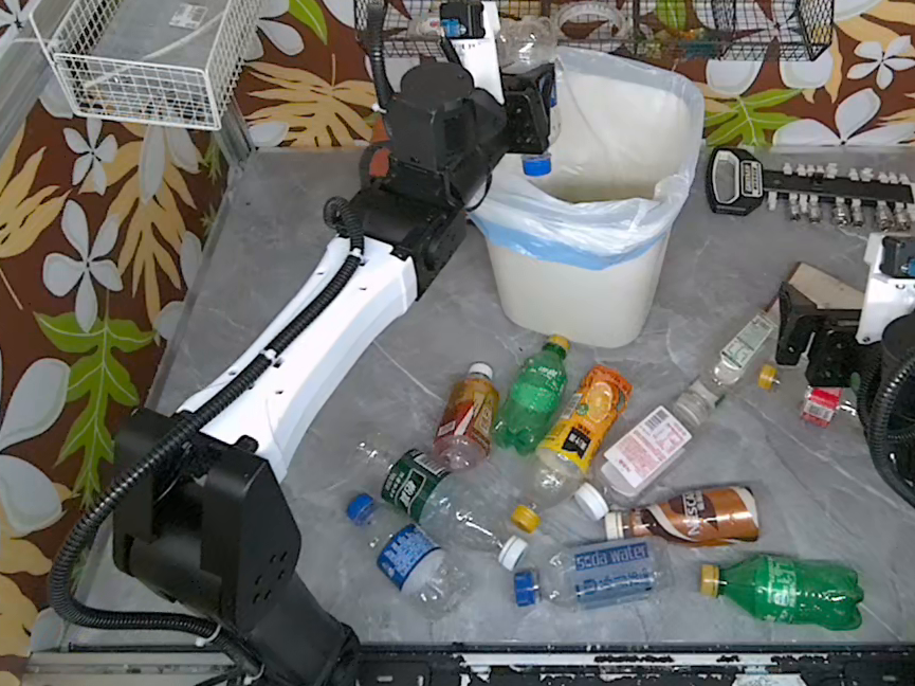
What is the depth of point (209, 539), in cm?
43.8
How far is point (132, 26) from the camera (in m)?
0.860
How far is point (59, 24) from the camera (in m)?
0.774
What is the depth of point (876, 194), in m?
1.164
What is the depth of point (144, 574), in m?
0.466
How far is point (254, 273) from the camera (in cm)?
108.8
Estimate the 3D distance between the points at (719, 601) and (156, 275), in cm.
80.8
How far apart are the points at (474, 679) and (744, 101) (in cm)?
84.8
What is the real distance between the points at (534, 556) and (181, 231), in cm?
66.9
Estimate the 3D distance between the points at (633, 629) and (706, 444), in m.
0.222
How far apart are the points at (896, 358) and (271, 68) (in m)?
0.940
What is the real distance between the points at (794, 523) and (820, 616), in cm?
11.5
